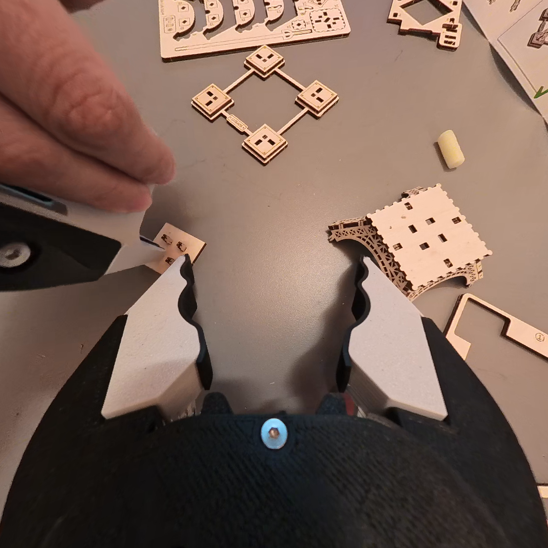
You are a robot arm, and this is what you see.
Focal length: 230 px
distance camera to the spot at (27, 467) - 5cm
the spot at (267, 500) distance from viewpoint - 4cm
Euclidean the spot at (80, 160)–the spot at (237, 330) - 11cm
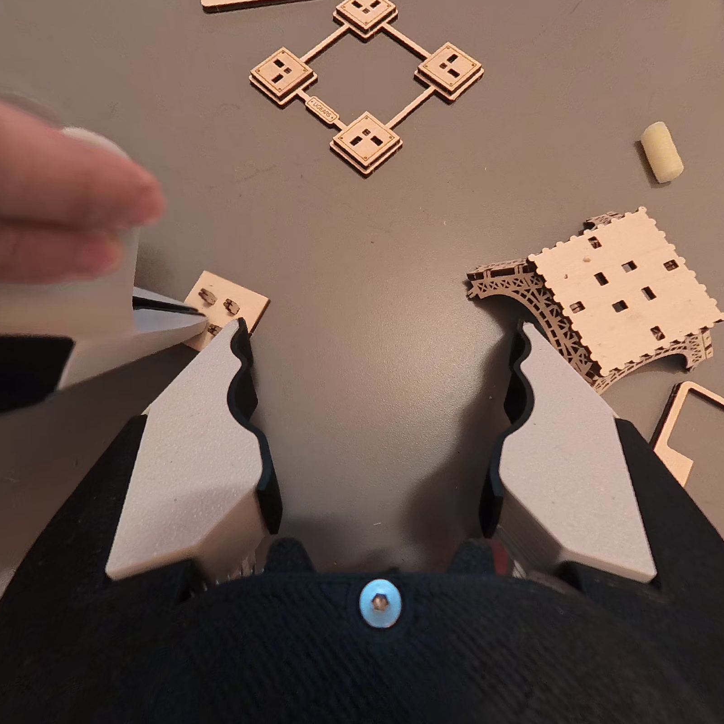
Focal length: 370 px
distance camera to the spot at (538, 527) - 6cm
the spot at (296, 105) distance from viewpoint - 18cm
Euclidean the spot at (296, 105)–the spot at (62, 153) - 14cm
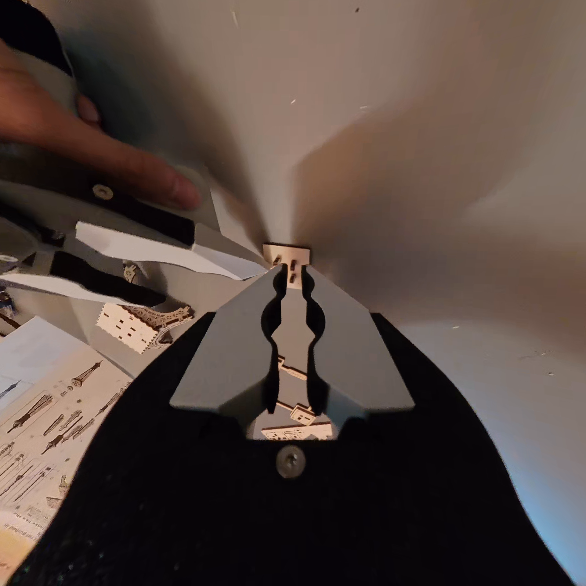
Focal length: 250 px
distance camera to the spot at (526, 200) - 12cm
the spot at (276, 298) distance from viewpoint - 11cm
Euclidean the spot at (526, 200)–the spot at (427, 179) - 5cm
